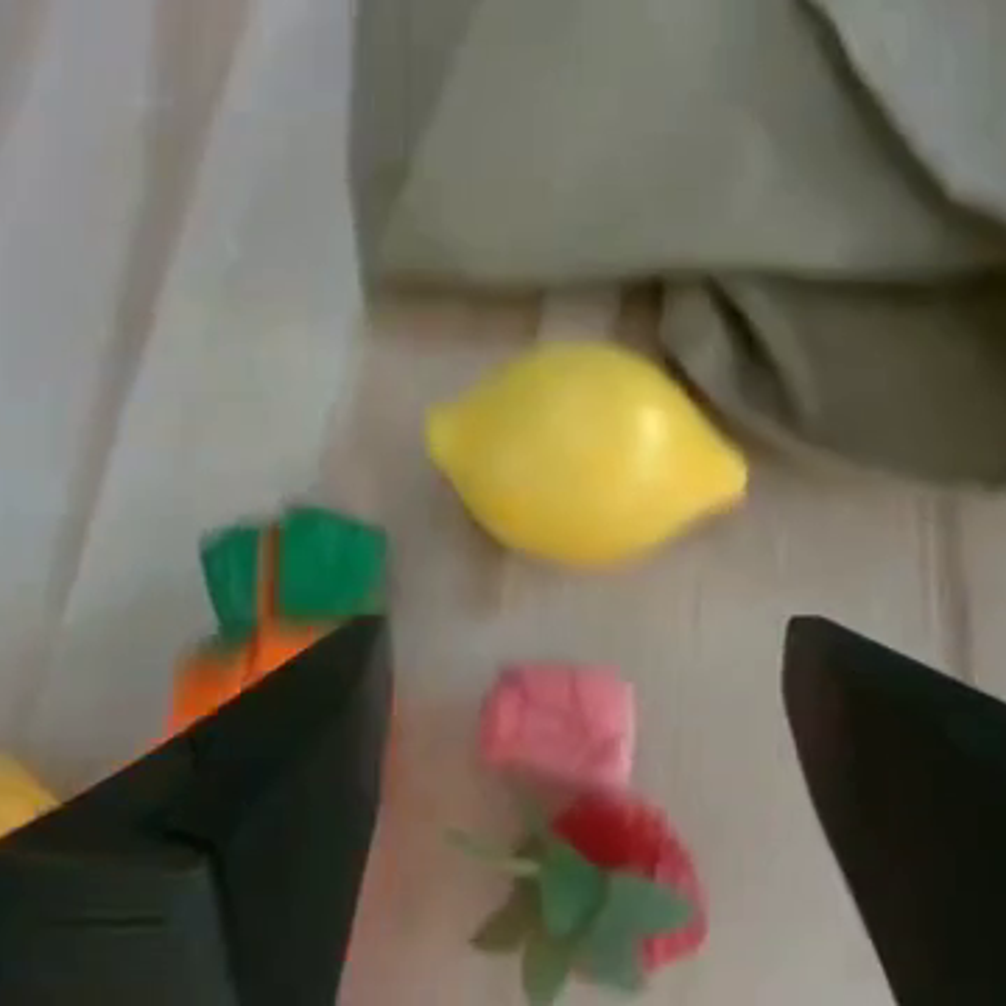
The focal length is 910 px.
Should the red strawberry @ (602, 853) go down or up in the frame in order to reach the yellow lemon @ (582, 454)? up
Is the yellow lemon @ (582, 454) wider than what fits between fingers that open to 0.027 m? Yes.
